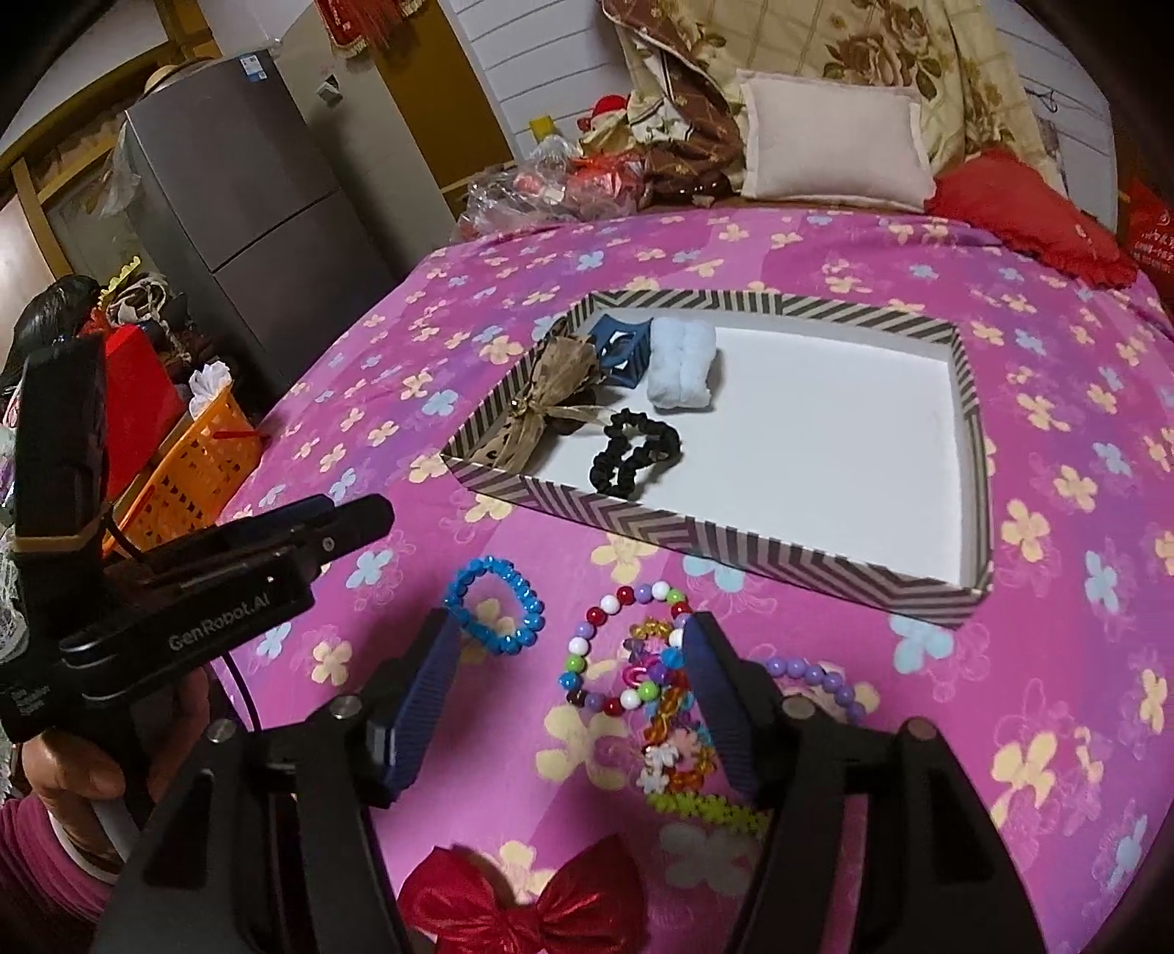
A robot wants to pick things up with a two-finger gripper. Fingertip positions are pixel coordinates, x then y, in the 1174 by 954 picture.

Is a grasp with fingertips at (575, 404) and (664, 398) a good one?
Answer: No

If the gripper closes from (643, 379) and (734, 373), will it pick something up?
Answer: Yes

